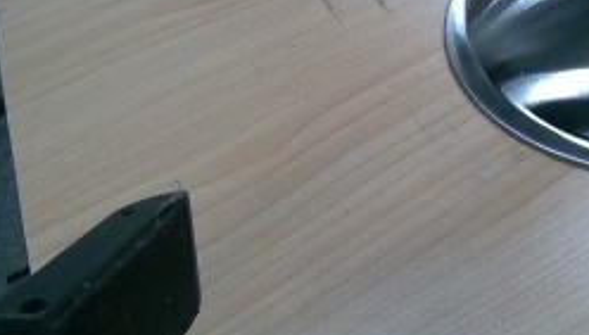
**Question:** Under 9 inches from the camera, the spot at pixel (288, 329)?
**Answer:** Yes

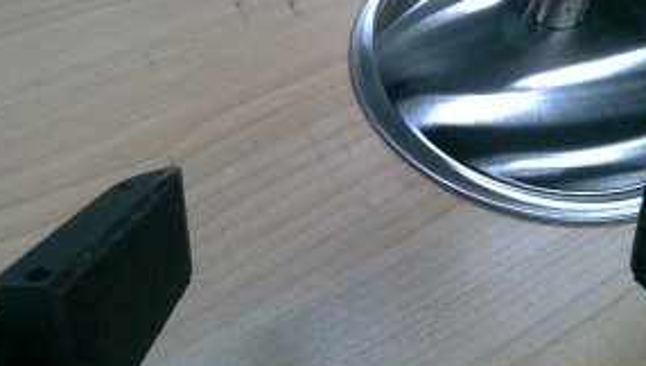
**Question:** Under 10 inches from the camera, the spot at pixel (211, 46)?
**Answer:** Yes

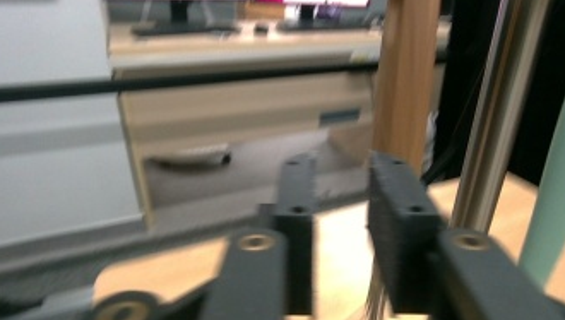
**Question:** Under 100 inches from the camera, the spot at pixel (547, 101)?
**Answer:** Yes

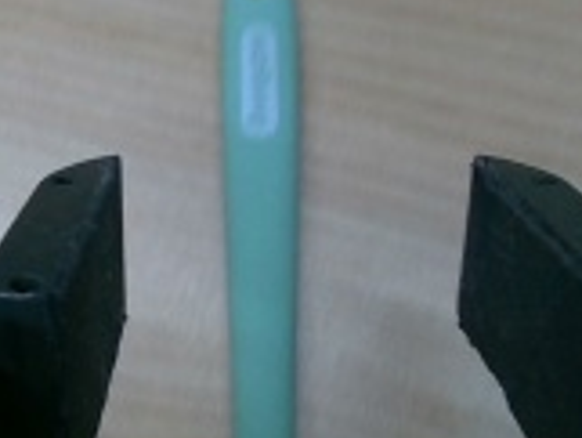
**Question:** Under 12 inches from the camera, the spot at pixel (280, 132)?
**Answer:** Yes

